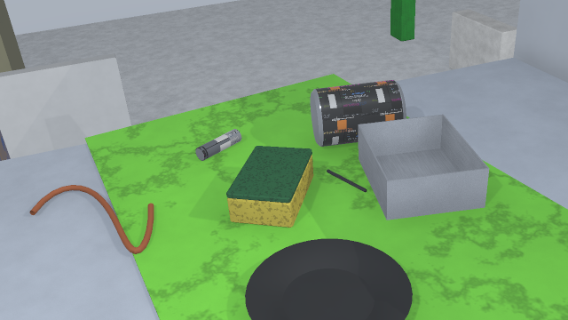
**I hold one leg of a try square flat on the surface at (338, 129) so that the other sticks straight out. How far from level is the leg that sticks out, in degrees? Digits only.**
2

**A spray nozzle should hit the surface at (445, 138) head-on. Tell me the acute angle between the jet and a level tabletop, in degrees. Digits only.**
0

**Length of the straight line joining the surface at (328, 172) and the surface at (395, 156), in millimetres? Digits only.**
89

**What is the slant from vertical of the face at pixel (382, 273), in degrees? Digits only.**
74

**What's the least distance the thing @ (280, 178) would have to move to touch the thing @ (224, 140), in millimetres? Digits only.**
74

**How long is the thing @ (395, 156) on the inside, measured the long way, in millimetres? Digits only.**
129

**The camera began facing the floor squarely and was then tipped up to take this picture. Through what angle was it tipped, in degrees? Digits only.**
61

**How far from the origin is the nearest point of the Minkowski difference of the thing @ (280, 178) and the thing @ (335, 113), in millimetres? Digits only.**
47

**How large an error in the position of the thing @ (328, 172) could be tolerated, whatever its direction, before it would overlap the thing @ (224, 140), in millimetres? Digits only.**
141

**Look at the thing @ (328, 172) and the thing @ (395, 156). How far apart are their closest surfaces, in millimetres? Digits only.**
7

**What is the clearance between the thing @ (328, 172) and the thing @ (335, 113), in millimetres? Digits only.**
44

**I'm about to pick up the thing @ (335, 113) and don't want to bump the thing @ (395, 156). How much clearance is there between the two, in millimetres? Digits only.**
15

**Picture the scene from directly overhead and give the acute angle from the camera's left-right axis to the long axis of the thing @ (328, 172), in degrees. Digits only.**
51

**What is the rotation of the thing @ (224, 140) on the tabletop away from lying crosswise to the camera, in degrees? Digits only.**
47

